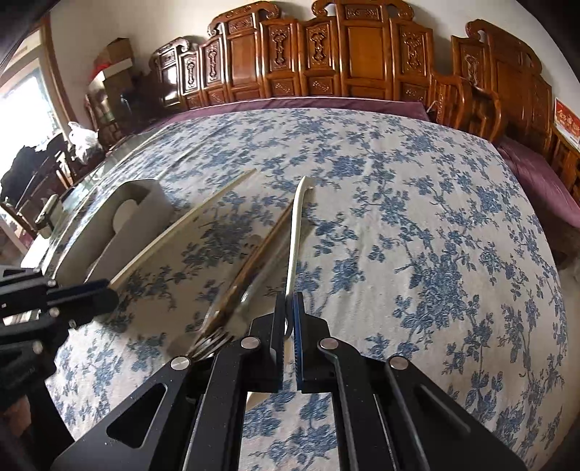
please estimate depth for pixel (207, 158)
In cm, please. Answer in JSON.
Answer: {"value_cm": 38.7}
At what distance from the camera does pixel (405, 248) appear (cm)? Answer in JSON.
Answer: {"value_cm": 20.1}
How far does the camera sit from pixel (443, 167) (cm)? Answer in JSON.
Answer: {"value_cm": 28.0}
